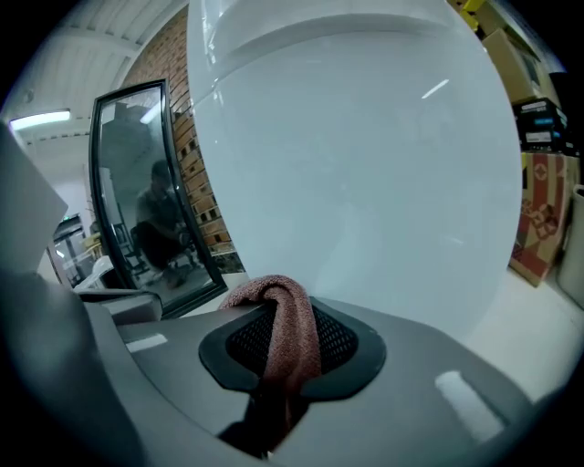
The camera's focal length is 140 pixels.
(1) From this vantage point, how far off is the reddish-brown cloth at pixel <279, 296>?
Solution: About 0.068 m
(2) How far is the reddish-brown cloth at pixel <279, 296> to the spot at pixel <319, 303>?
Solution: About 0.022 m
(3) The spot at pixel <287, 221> is how far from the camera?
Solution: About 0.089 m
(4) Let me know the depth of the spot at pixel <362, 149>.
Solution: About 0.064 m
(5) The spot at pixel <192, 219> and the spot at pixel <189, 159>: which one is nearer to the camera?
Solution: The spot at pixel <192, 219>
(6) Depth to the spot at pixel <228, 158>, please.
Solution: About 0.083 m
(7) Using depth, how far is the spot at pixel <228, 158> from the spot at pixel <192, 219>?
Solution: About 0.485 m
(8) Along the viewing direction, how far away is the spot at pixel <328, 305>?
Solution: About 0.067 m
